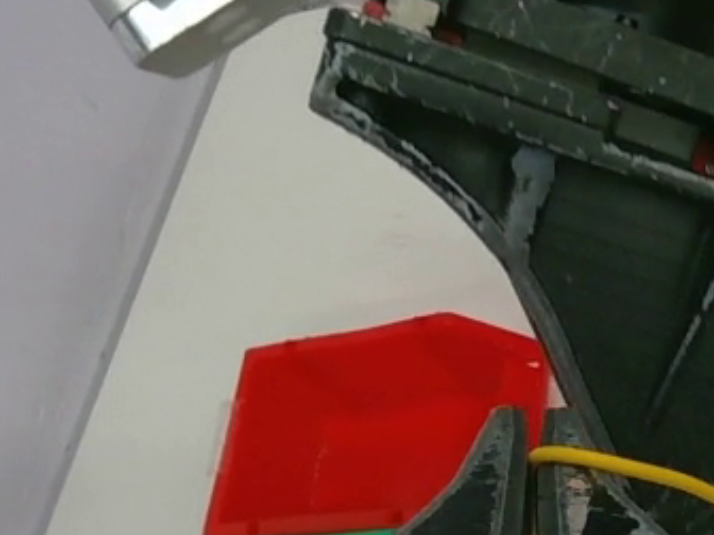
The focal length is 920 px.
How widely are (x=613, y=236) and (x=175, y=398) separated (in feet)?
1.927

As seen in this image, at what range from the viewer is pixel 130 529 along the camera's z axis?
0.668 metres

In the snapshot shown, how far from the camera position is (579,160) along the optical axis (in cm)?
15.9

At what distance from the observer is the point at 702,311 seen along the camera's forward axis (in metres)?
0.161

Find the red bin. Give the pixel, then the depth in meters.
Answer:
(379, 423), 0.596 meters

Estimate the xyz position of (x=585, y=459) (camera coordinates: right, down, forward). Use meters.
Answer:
(0.029, 0.024, 0.112)

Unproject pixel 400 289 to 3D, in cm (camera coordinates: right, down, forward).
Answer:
(3.3, 1.6, 64.7)

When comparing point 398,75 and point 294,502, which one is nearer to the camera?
point 398,75

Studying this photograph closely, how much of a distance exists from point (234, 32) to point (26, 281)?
1.939ft

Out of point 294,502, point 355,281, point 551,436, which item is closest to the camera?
point 551,436

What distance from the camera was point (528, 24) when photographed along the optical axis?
0.548ft

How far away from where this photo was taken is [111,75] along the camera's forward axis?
0.841 m

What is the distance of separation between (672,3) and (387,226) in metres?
0.513

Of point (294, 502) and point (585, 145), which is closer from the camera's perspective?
point (585, 145)

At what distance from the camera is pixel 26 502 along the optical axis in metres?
0.733

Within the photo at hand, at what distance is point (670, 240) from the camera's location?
0.527 ft

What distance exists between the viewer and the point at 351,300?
2.191ft

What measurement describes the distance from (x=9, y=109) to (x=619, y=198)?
0.680m
